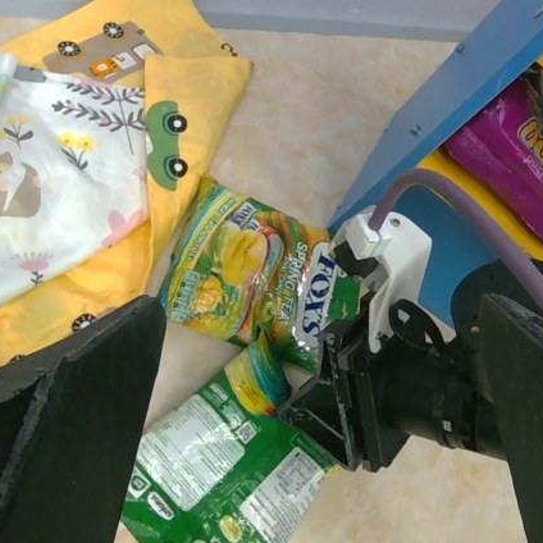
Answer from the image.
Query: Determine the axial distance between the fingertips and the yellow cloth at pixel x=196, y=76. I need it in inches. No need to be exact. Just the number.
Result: 15
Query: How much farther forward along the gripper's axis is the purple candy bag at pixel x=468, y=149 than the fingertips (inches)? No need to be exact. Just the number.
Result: 9
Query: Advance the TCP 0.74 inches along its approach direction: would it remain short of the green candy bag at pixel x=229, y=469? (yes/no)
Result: Yes
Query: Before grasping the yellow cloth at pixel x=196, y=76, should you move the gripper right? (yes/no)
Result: No
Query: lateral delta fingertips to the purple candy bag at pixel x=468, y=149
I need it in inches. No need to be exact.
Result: 4 to the right
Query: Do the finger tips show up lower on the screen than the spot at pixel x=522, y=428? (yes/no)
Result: No
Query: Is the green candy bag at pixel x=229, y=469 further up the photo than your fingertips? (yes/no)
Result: No
